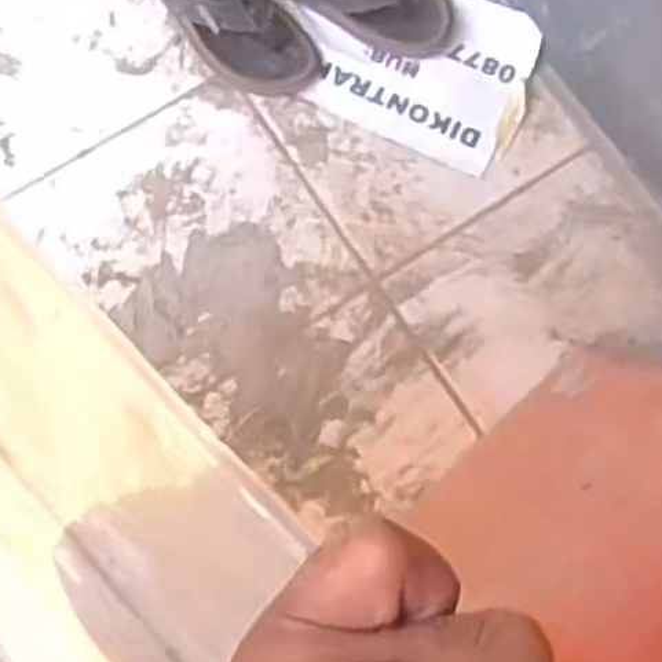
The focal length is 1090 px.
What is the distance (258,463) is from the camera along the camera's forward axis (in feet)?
3.699

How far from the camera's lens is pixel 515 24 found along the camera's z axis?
4.063ft

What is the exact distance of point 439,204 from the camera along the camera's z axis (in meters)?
1.212

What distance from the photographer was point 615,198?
4.005 feet

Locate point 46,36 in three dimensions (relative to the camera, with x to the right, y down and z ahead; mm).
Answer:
(-333, -344, 1239)

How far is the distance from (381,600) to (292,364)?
0.909 metres

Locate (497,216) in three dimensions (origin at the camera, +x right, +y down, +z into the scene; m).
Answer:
(0.185, -0.128, 1.215)

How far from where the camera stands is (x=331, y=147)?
1.225m

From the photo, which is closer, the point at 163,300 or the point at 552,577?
the point at 552,577

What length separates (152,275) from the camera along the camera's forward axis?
1.176m

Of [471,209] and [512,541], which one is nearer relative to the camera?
[512,541]

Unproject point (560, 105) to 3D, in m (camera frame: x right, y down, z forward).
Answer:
(0.262, -0.258, 1.242)

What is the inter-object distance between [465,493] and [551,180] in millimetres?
378

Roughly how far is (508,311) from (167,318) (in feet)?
1.201

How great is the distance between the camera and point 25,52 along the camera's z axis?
123.5 centimetres

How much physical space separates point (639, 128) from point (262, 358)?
47.5cm

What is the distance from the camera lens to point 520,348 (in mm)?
1172

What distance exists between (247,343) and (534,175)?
1.229 ft

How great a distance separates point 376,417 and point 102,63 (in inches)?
20.19

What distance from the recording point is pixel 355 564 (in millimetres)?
256
